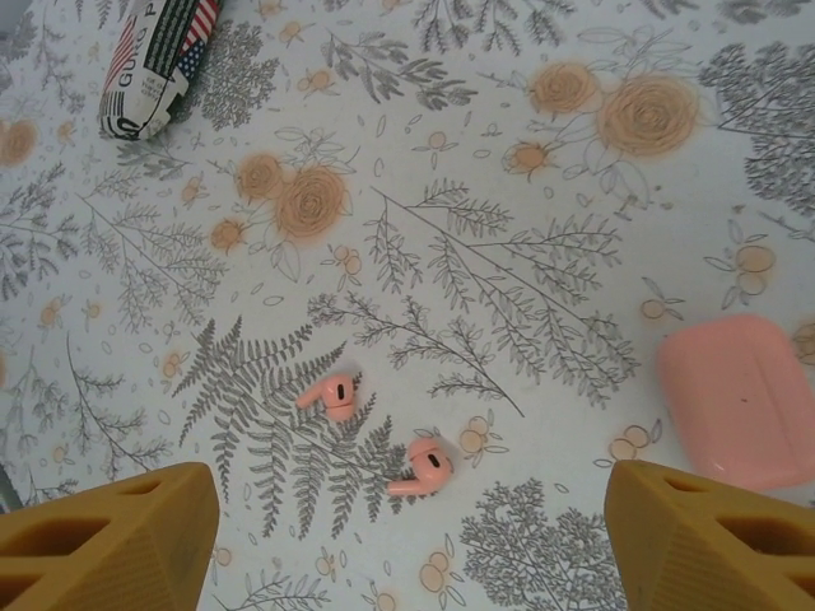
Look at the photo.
Question: To grab the glossy salmon-pink charging case seen at <736, 388>, should the gripper move toward the left or right side of the image?
Answer: right

Question: Measured horizontally, which side edge of the photo is a shorter distance from the glossy salmon-pink charging case seen at <736, 388>: left or right?
Answer: right

